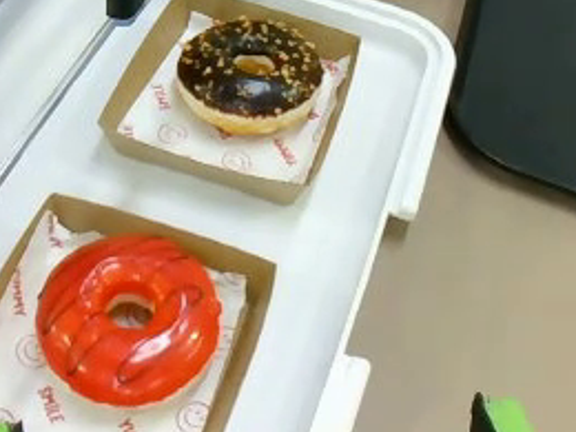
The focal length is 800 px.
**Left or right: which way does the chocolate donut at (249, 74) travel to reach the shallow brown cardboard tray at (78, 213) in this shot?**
Left

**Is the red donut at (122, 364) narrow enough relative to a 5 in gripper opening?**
Yes

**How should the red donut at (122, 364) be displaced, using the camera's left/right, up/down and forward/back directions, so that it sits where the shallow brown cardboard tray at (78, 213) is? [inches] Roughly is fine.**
Left: 1 in / up: 3 in / forward: 3 in

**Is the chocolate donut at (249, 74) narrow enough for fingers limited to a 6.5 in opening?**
Yes

